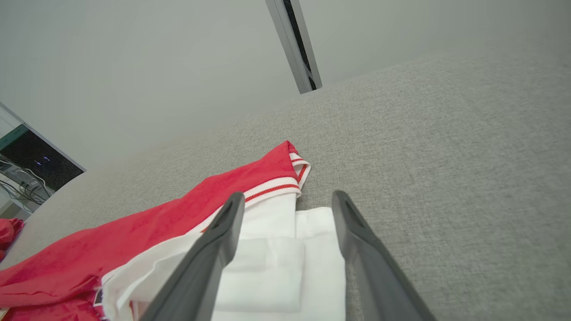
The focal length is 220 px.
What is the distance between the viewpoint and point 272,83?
0.596 m

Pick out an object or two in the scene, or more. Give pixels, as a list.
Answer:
- white fabric (276, 267)

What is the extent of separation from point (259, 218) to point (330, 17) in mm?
524

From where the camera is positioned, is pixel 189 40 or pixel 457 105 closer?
pixel 457 105

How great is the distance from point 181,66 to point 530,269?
28.12 inches

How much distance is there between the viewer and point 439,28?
46.6 cm

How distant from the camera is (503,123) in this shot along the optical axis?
15.4cm

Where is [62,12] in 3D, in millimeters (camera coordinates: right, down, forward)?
(-558, -412, 510)

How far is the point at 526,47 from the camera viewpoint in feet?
0.700

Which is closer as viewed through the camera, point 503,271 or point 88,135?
point 503,271

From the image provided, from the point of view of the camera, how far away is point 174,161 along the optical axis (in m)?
0.305

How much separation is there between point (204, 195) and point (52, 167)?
1.861 meters

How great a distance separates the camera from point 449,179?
13.8cm

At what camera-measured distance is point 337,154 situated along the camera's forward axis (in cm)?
19.1

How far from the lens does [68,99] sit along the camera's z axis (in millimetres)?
681

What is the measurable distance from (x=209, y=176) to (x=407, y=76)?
24.9cm

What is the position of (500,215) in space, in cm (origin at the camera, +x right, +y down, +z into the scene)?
(11.5, 2.0, 11.4)

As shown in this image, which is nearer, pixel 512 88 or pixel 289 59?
pixel 512 88
